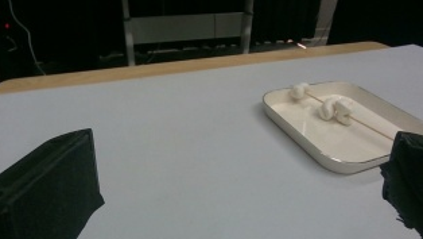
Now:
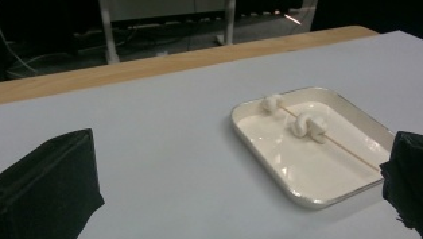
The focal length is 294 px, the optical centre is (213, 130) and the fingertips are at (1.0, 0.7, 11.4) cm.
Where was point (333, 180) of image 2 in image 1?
[361, 152]
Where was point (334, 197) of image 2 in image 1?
[365, 160]
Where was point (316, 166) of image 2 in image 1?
[344, 142]
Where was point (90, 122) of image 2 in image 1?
[126, 107]
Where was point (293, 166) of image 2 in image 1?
[322, 142]
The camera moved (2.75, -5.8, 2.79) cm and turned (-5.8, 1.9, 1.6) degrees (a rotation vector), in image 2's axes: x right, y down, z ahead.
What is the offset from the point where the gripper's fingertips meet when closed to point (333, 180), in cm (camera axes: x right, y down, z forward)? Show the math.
Same point in image 1: (361, 152)
Lens distortion: small
Corrected for the turn = (361, 152) rotated by (5.8, -1.9, -1.6) degrees = (349, 118)
Parallax in y = 118 - 180 = -62 px
Pixels from centre = 118 - 130 = -12 px
Depth = (focal length × move down - pixels from centre × move ahead) / parallax = (294 × (-5.8) - (-12) × 2.79) / (-62) = (-1705.2 - (-33.48)) / (-62) = -1671.72 / (-62) = 27.0 cm
Right of the camera ≈ 11.2 cm
Down from the camera ≈ 4.7 cm
From the fingertips = (right, down, depth) - fingertips = (11.2, 4.7, 27.0) - (1.0, 0.7, 11.4) = (10.2, 4.0, 15.6) cm
Is that point where the fingertips would close? no
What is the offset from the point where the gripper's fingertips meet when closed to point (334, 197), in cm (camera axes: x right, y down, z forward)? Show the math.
Same point in image 1: (365, 160)
Lens distortion: small
Corrected for the turn = (365, 160) rotated by (5.8, -1.9, -1.6) degrees = (353, 126)
Parallax in y = 126 - 197 = -71 px
Pixels from centre = 126 - 130 = -4 px
Depth = (focal length × move down - pixels from centre × move ahead) / parallax = (294 × (-5.8) - (-4) × 2.79) / (-71) = (-1705.2 - (-11.16)) / (-71) = -1694.04 / (-71) = 23.9 cm
Right of the camera ≈ 10.0 cm
Down from the camera ≈ 5.5 cm
From the fingertips = (right, down, depth) - fingertips = (10.0, 5.5, 23.9) - (1.0, 0.7, 11.4) = (9.0, 4.8, 12.5) cm
Is that point where the fingertips would close? no
